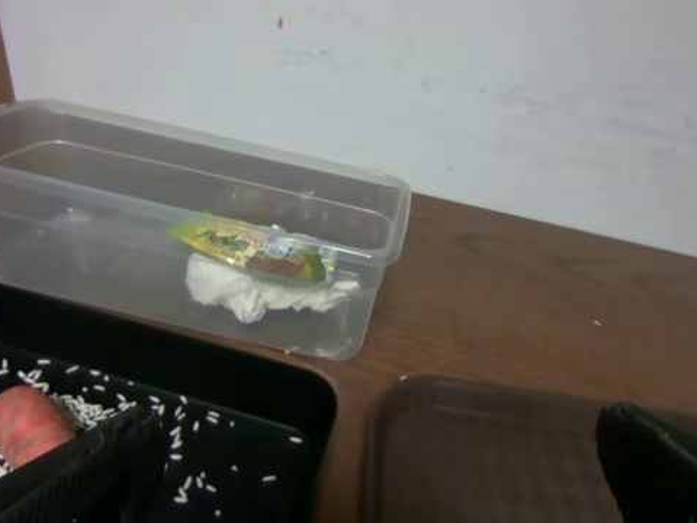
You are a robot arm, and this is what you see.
Robot hand: nearer to the black tray at column 286, row 392 or to the large dark brown serving tray at column 492, row 451?
A. the large dark brown serving tray
B. the black tray
B
tcp to the crumpled wrapper along the approach axis, how far
A. 19 centimeters
B. 9 centimeters
A
Along the tool's pointing axis, how far past the tip is the carrot?
A. 17 centimeters
B. 9 centimeters
B
what sideways move puts the gripper in line with the carrot?
A. right 16 centimeters
B. left 16 centimeters
B
In this wrist-cam shot, is the crumpled wrapper on the left or the right side of the fingers?
A. right
B. left
B
